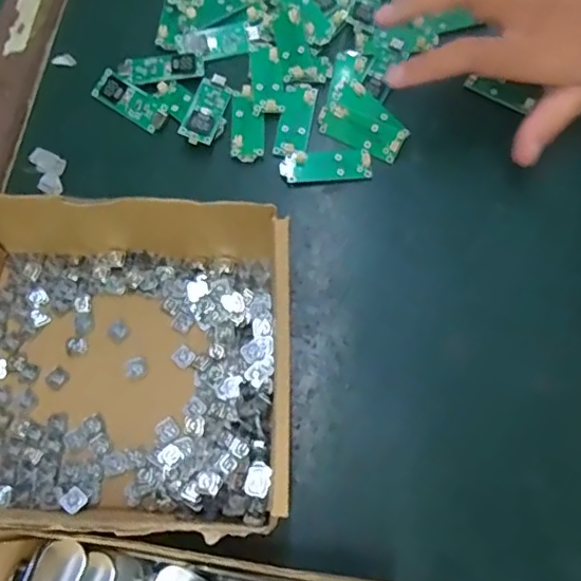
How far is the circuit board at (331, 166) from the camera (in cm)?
34.4
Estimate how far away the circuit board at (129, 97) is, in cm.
35.8
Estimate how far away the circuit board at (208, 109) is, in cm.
35.2
